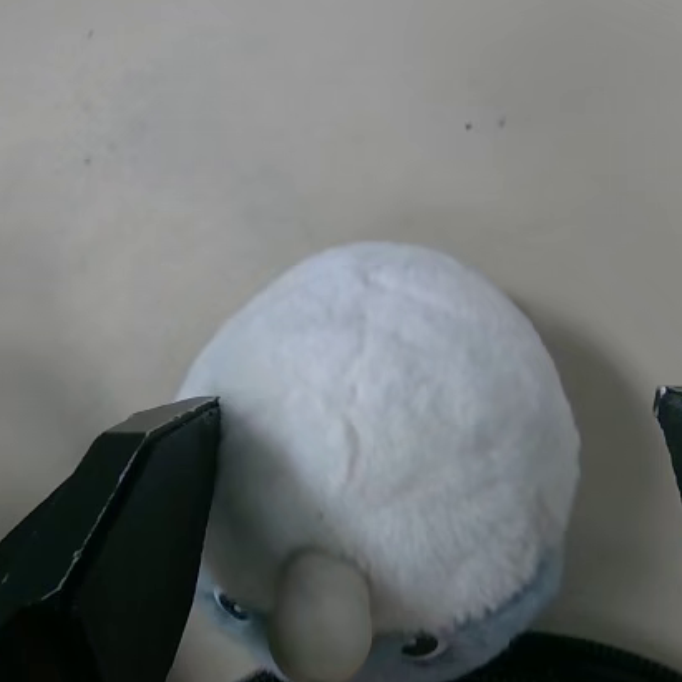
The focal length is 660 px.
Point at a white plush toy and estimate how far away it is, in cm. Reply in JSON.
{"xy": [400, 452], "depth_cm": 9.4}
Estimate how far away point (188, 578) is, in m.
0.08
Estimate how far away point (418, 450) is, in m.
0.09
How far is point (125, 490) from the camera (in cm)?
6.9
